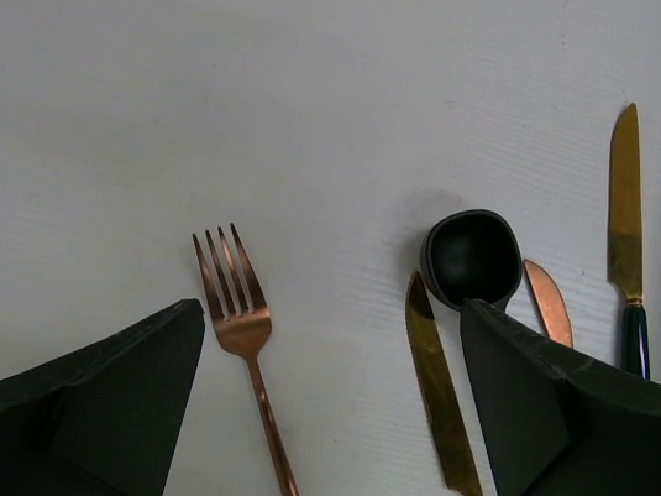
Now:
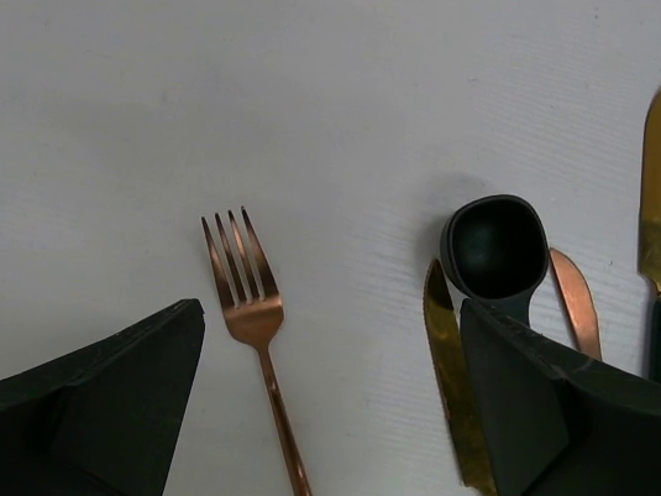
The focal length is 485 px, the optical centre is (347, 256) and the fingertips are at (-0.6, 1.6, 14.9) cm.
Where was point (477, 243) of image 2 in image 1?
[455, 255]
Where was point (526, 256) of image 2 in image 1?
[502, 267]
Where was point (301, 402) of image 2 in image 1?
[289, 409]
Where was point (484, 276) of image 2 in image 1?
[462, 287]
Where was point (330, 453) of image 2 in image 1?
[317, 458]
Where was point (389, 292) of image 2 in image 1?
[373, 303]
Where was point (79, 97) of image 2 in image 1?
[74, 117]
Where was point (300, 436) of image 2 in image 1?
[288, 442]
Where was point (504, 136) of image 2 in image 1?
[479, 154]
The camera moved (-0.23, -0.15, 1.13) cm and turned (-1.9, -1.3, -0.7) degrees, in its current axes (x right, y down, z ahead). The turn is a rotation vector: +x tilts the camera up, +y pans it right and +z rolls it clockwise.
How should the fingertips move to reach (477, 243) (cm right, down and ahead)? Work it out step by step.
Match in image 1: (455, 255)
Lens distortion: small, but the shift is too small to rely on once the turn is undone
Depth by eye ~ 22.2 cm
Right of the camera = (x - centre x) * depth / focal length = (477 - 347) * 22.2 / 485 = 6.0 cm
Down from the camera = (y - centre y) * depth / focal length = (243 - 256) * 22.2 / 485 = -0.6 cm
From the fingertips = (right, down, depth) - fingertips = (6.0, -0.6, 22.2) - (-0.6, 1.6, 14.9) = (6.6, -2.2, 7.3) cm
Is that point where the fingertips would close? no
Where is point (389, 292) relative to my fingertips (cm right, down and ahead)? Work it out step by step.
Match in image 1: (373, 303)
Lens distortion: small
Without the rotation = (373, 303) rotated by (1.9, 1.3, 0.7) degrees = (383, 287)
Shift in x = 383 - 389 = -6 px, too small to triangulate
Depth by eye ~ 23.0 cm
Right of the camera = (x - centre x) * depth / focal length = (389 - 347) * 23.0 / 485 = 2.0 cm
Down from the camera = (y - centre y) * depth / focal length = (292 - 256) * 23.0 / 485 = 1.7 cm
From the fingertips = (right, down, depth) - fingertips = (2.0, 1.7, 23.0) - (-0.6, 1.6, 14.9) = (2.6, 0.1, 8.1) cm
Is that point where the fingertips would close? no
